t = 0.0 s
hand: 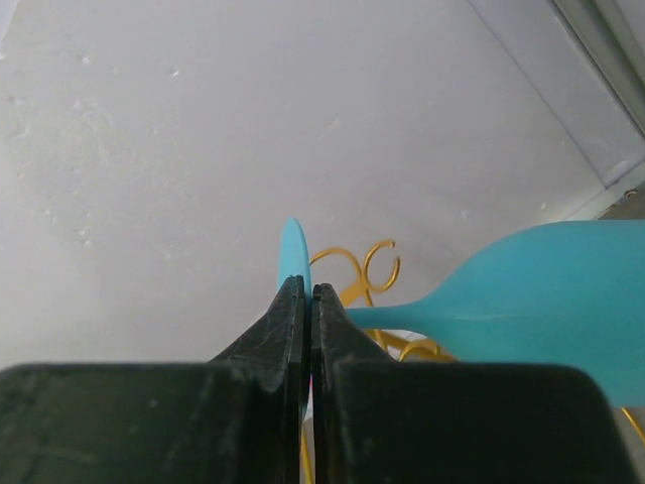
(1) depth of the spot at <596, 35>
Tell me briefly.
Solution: About 368 mm from the camera.
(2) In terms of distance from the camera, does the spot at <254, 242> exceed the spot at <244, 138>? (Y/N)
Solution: Y.
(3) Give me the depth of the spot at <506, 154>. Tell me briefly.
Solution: Roughly 469 mm.
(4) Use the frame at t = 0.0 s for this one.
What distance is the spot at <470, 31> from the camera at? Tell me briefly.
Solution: 369 mm or so.
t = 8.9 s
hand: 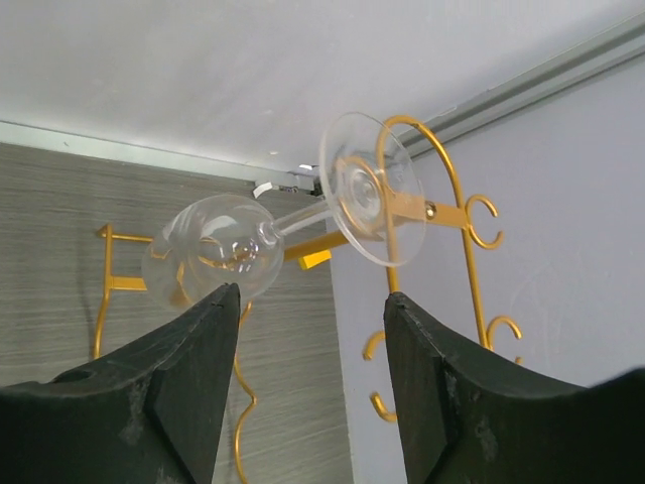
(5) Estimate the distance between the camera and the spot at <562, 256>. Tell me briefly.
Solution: Approximately 442 mm.
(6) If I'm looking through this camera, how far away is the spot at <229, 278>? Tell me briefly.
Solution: Estimated at 245 mm.
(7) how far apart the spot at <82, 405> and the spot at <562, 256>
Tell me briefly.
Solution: I get 478 mm.
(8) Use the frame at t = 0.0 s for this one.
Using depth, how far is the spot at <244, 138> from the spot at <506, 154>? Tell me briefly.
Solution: The distance is about 278 mm.
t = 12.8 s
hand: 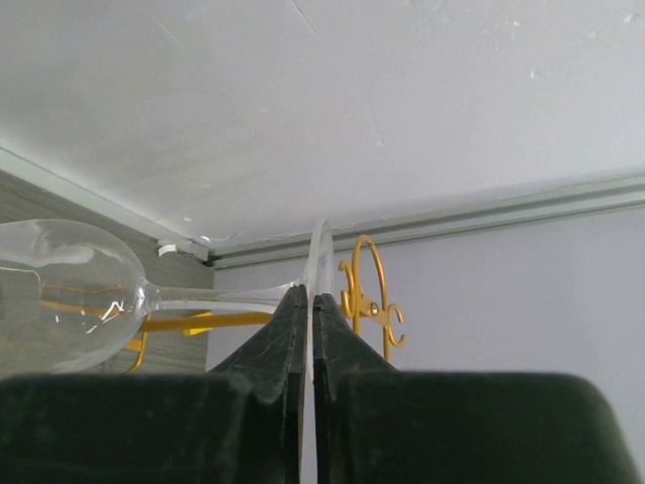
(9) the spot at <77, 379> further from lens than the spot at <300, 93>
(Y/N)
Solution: N.
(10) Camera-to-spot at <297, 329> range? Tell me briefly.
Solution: Around 99 mm.
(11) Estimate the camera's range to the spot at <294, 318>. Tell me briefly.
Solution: 106 mm.
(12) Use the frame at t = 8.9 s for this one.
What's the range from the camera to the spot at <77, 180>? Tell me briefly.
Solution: Close to 429 mm.
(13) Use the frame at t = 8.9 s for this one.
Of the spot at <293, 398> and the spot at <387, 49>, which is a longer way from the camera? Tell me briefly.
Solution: That's the spot at <293, 398>.
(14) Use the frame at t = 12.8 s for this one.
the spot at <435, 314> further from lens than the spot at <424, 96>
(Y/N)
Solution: Y.
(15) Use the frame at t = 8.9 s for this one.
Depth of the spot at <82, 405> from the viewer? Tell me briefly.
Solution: Around 49 mm.
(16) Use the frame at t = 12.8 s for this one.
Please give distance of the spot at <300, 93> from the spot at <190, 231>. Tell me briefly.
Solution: Straight line: 344 mm.
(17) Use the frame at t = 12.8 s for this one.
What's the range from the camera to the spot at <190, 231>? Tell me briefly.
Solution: Estimated at 638 mm.
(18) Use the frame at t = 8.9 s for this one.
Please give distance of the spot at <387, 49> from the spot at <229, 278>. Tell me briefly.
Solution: Best guess: 261 mm.
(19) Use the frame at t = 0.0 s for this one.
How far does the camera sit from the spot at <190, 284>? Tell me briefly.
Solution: About 517 mm.
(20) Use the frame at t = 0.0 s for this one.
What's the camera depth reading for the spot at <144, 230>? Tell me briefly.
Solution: Estimated at 451 mm.
